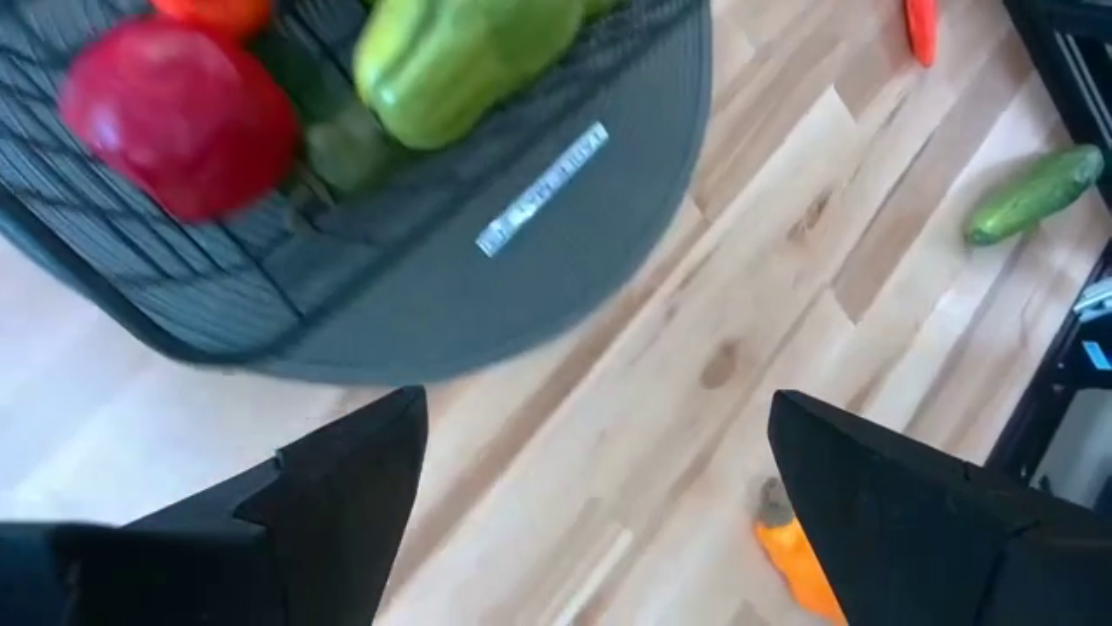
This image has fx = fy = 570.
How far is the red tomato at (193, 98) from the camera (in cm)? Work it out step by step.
Real size ≈ 5.6 cm
Endpoints: (130, 180), (233, 49)
Size in the image = √((233 - 130)² + (180 - 49)²) = 167 px
Depth = focal length · real size / size in the image = 570 · 5.6 / 167 = 19.1 cm
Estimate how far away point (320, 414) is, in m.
0.258
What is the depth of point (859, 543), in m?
0.082
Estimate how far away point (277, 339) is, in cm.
25.0
